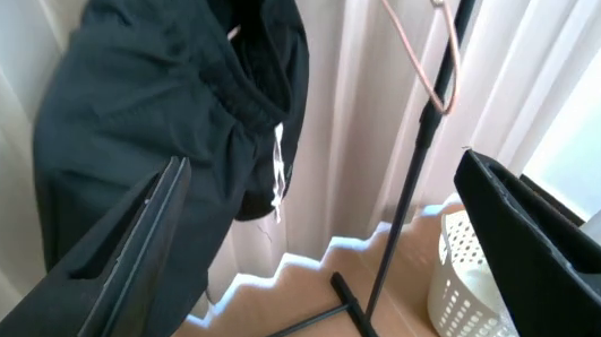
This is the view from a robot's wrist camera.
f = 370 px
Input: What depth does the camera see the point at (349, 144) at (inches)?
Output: 38.9
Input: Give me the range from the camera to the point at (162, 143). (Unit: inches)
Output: 11.9
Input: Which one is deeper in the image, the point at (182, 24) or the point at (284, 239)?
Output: point at (284, 239)
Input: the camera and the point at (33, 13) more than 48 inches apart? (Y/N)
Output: N
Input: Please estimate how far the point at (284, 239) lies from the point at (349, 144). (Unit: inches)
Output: 16.6
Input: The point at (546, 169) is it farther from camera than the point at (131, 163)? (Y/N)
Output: Y
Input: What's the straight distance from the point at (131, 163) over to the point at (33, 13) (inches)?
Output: 17.0
